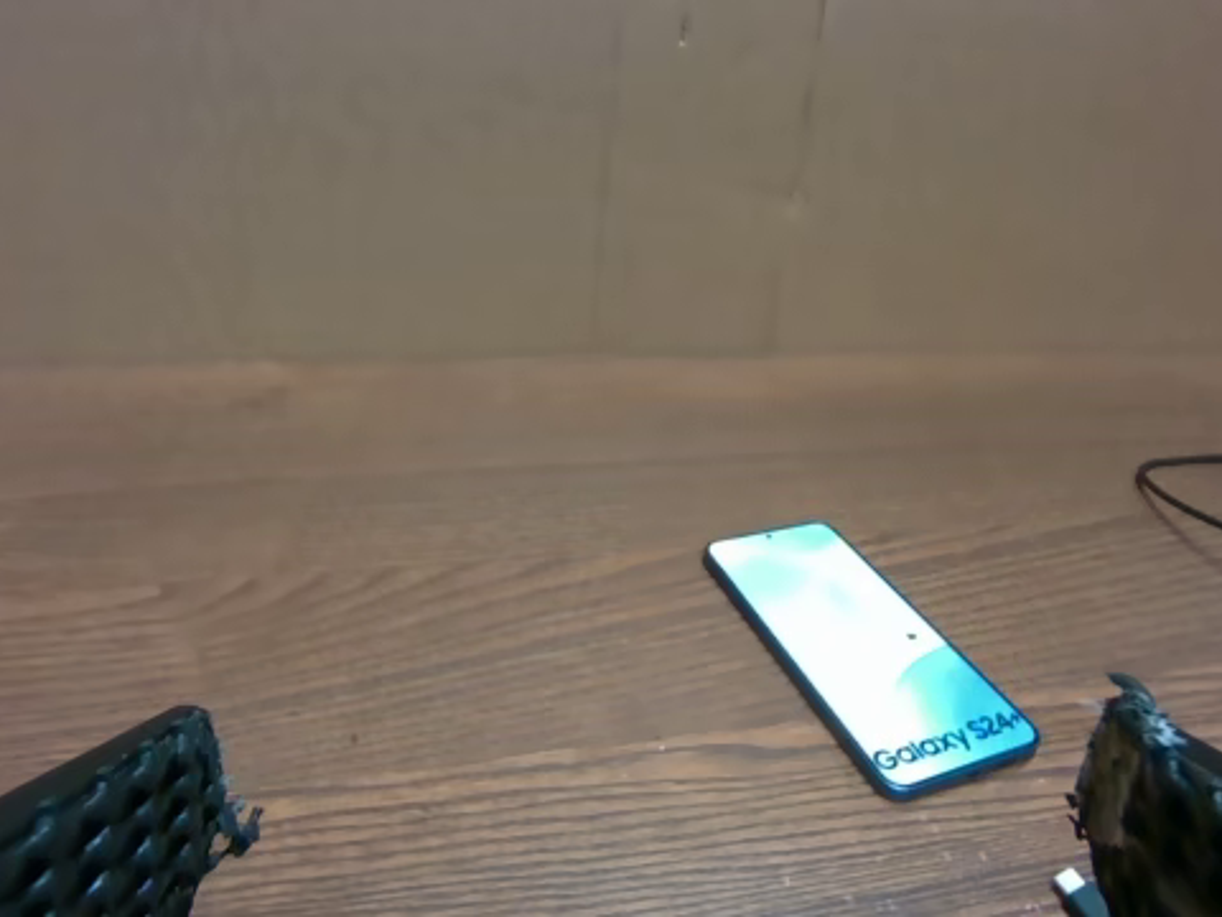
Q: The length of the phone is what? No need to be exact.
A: About 155mm, I think.
